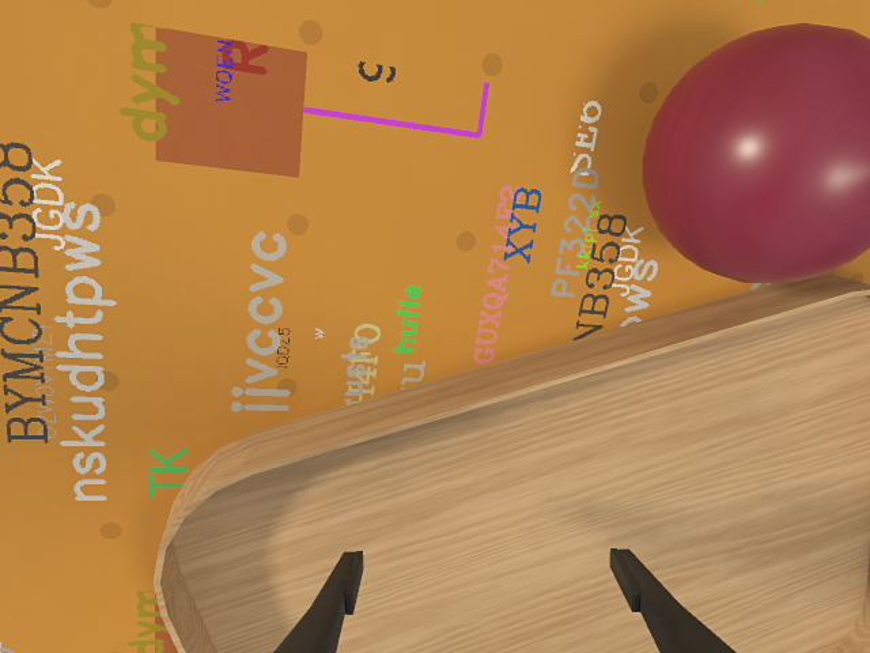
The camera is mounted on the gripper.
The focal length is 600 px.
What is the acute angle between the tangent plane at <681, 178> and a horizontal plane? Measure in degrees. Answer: 77
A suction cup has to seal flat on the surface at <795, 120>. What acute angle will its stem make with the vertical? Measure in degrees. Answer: 37
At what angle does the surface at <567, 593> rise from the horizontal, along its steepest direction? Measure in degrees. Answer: 0
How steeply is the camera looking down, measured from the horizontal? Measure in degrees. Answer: 68
